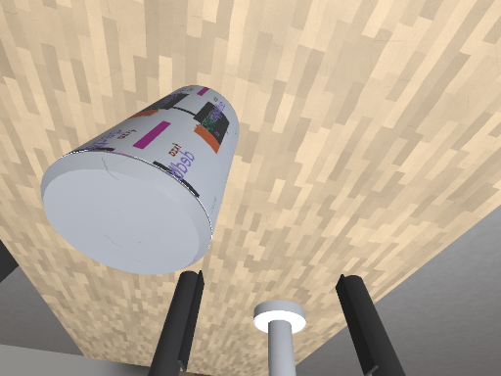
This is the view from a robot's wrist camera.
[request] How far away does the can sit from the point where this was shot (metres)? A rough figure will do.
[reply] around 0.07 m
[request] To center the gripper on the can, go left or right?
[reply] left
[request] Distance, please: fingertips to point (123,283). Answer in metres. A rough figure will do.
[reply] around 0.35 m
